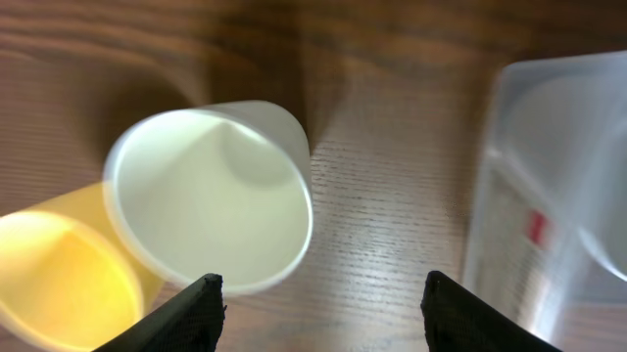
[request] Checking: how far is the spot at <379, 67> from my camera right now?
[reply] 174 millimeters.
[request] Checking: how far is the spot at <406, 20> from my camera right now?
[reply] 164 millimeters.
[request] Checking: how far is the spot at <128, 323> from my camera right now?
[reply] 163 millimeters.
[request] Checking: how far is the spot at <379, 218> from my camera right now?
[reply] 208 millimeters.
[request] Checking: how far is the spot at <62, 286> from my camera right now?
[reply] 169 millimeters.
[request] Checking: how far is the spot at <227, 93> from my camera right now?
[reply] 186 millimeters.
